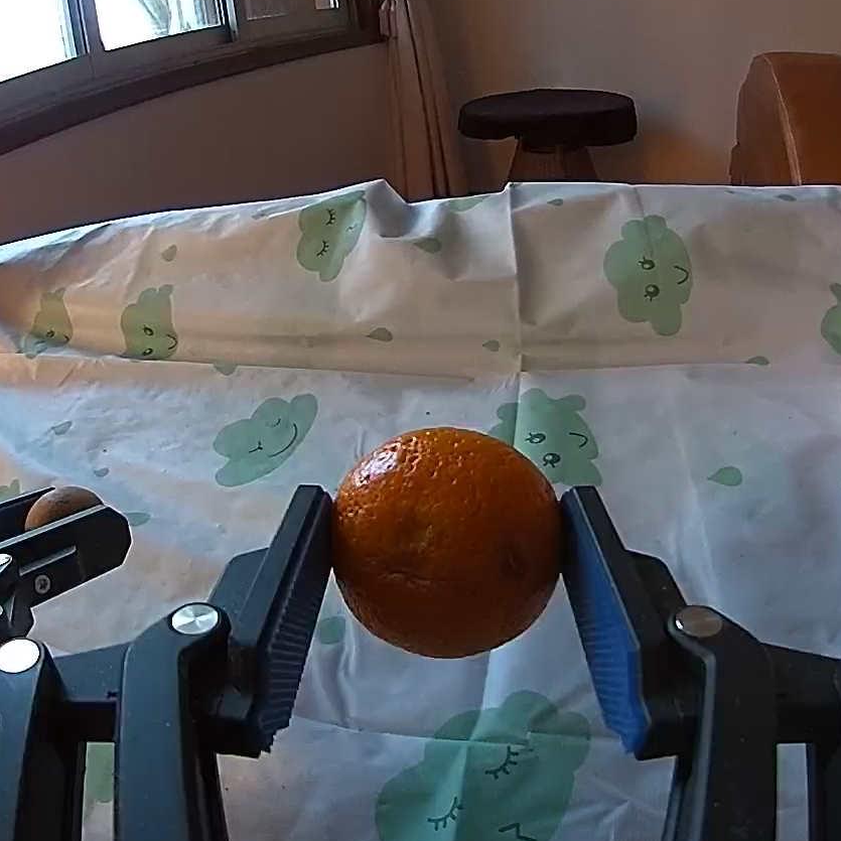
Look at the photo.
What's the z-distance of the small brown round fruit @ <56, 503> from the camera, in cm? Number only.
15.5

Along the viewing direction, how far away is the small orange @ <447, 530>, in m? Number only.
0.102

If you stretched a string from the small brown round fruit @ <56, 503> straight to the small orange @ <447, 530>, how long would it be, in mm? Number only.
129

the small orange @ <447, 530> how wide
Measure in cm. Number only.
4.2

